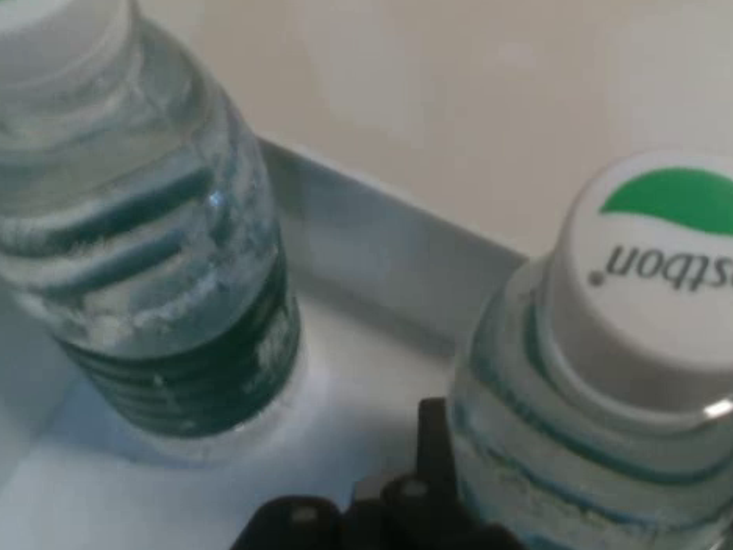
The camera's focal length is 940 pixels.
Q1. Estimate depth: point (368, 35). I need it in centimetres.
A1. Roughly 38.3 centimetres.

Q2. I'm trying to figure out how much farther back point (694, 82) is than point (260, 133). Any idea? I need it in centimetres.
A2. Estimated 11.0 centimetres.

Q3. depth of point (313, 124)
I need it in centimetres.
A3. Around 36.4 centimetres.

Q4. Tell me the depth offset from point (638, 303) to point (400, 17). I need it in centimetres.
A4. The gap is 26.8 centimetres.

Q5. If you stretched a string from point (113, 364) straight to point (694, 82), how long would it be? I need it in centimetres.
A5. About 26.0 centimetres.

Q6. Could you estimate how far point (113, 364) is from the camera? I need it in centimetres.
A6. Maybe 22.2 centimetres.

